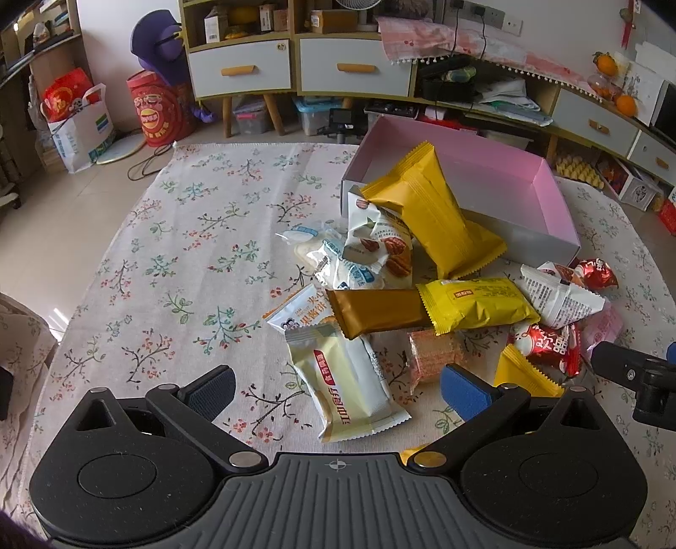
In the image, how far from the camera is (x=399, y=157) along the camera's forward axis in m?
0.398

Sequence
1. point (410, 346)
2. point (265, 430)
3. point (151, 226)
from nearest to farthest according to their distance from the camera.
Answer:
1. point (265, 430)
2. point (410, 346)
3. point (151, 226)

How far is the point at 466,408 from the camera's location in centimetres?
10.6

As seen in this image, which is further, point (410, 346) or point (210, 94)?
point (210, 94)

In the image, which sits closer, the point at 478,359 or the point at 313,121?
the point at 478,359

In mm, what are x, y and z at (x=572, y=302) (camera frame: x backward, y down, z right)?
(-201, 9, 185)

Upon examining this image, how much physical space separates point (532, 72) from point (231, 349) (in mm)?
1193

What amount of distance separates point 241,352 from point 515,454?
0.213 meters

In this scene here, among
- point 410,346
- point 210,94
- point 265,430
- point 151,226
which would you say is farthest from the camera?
point 210,94

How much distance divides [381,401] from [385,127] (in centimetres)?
36.1

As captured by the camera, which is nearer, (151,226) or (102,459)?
(102,459)

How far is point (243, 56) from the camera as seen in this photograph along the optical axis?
2.592ft

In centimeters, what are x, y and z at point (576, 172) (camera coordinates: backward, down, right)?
(-102.1, -52.3, 103.6)

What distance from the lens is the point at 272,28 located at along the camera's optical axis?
0.809 m

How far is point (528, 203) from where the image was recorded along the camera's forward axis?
0.355m

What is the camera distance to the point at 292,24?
2.348 ft

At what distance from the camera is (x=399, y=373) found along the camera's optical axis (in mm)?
225

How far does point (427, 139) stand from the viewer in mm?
393

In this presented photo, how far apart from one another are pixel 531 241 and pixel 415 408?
19.6cm

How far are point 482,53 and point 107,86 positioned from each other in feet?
5.399

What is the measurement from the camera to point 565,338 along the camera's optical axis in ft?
0.648

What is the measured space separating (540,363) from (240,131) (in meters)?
1.245

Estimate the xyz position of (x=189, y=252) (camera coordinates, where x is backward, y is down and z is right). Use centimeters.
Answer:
(-29.7, -4.0, -15.4)
